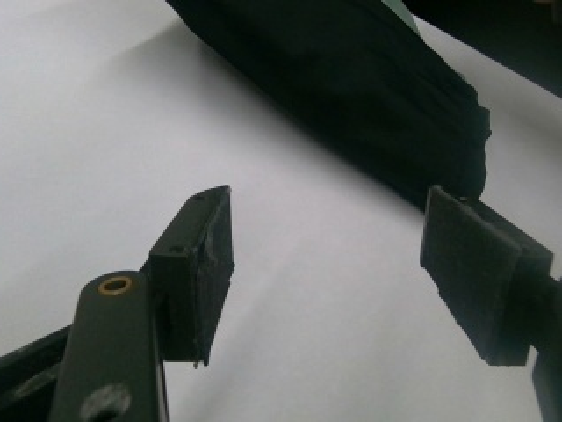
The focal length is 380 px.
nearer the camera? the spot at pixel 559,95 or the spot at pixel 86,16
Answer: the spot at pixel 86,16
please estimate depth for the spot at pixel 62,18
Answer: 25.1 cm
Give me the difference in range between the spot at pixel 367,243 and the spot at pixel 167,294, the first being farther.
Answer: 14.1 cm
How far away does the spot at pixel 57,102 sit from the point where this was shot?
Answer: 21.2 cm
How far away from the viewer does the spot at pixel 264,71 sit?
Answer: 23.9 cm
